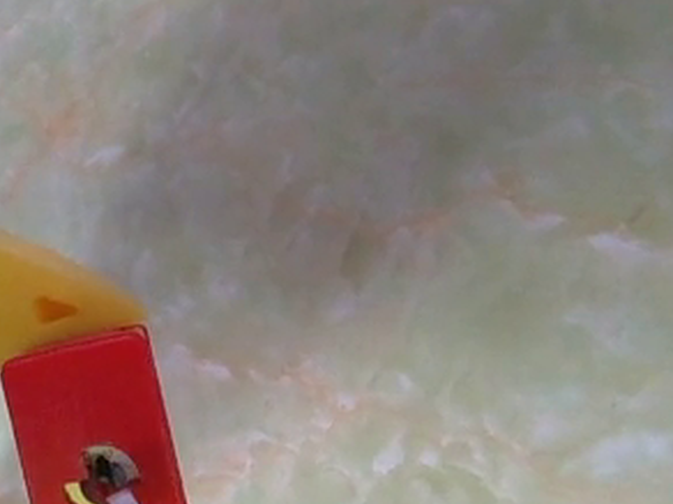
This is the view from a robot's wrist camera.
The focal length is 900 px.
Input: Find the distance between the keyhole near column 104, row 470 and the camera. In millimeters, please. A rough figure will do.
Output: Around 116 millimeters
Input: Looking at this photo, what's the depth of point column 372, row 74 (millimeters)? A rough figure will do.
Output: Around 315 millimeters
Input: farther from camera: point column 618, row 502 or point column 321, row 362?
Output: Point column 321, row 362
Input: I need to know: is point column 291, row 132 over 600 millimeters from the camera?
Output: No
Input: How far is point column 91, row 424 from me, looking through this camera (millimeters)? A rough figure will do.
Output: Around 117 millimeters
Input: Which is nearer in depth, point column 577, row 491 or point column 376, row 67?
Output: Point column 577, row 491
